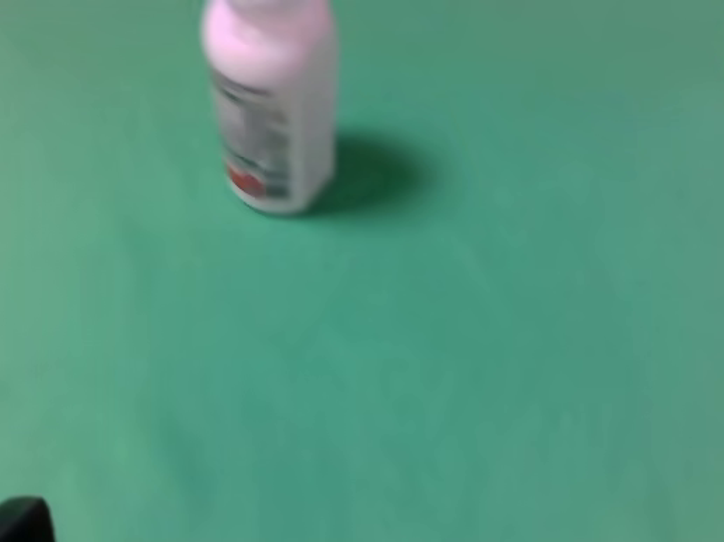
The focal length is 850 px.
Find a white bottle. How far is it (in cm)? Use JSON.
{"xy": [269, 49], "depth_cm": 35.0}
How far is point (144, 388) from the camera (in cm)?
40.6
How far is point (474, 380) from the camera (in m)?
0.41
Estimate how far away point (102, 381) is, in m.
0.41
